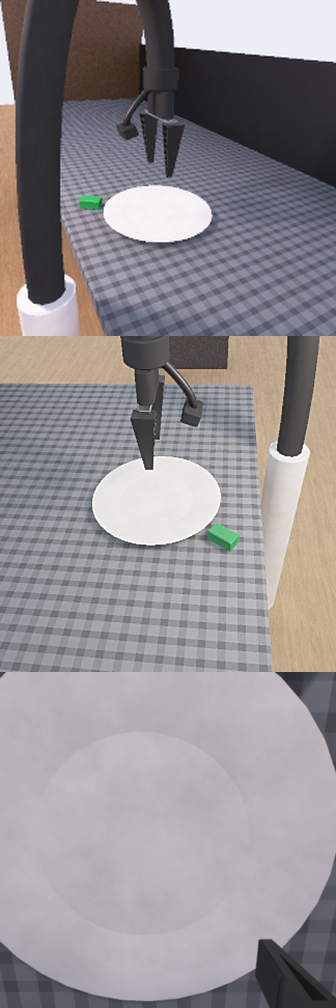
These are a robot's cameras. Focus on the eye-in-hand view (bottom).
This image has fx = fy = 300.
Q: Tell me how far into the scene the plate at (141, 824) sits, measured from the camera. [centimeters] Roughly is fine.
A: 21 cm
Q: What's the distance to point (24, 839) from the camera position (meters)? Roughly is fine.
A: 0.21 m
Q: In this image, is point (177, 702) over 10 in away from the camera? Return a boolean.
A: false
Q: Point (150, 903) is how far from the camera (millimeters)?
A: 232 mm
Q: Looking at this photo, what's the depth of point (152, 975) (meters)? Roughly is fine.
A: 0.24 m
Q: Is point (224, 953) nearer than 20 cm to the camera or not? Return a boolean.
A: false
